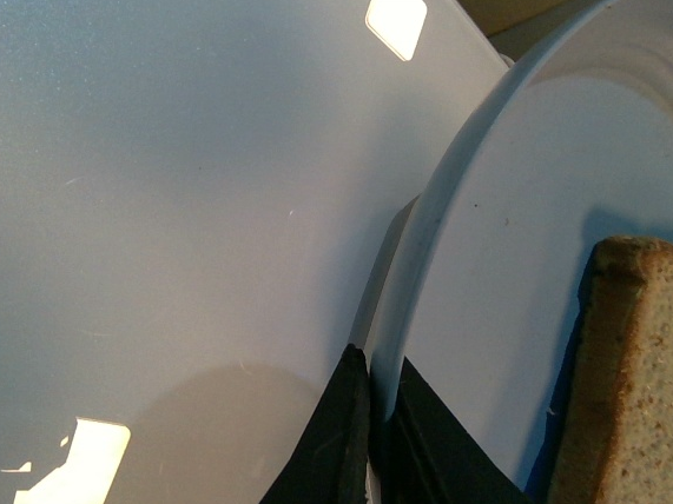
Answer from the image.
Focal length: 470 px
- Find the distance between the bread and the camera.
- approximately 5.2 in
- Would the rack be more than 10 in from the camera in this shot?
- no rack visible
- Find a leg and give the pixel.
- no leg in view
